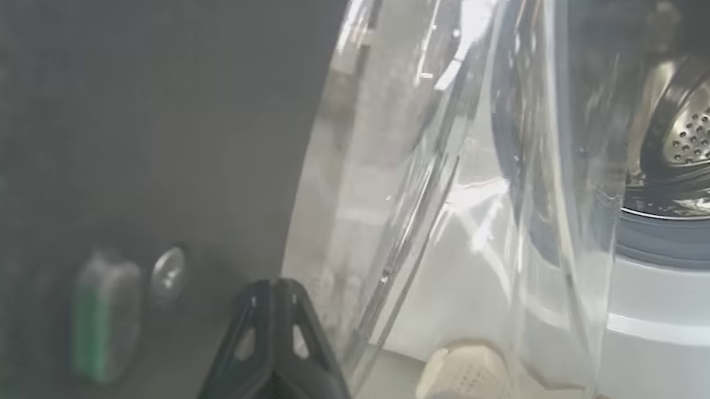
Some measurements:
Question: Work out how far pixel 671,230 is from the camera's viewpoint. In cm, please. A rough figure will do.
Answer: 49 cm, roughly.

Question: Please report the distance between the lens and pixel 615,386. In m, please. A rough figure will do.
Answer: 0.55 m or so.

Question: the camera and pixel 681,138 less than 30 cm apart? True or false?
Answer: false

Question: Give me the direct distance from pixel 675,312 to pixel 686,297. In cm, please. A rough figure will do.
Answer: Just about 2 cm.

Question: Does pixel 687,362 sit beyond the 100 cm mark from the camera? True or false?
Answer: false

